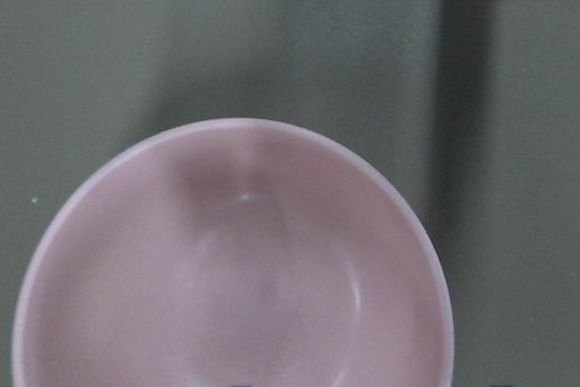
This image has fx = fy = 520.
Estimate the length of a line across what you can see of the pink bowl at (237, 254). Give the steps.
Actual span ≈ 12.9 cm
Edge pixels: (34, 256), (435, 256)
Span in pixels = 435 - 34 = 401 px
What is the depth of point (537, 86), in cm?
22.8
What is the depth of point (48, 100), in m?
0.229
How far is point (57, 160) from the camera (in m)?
0.225
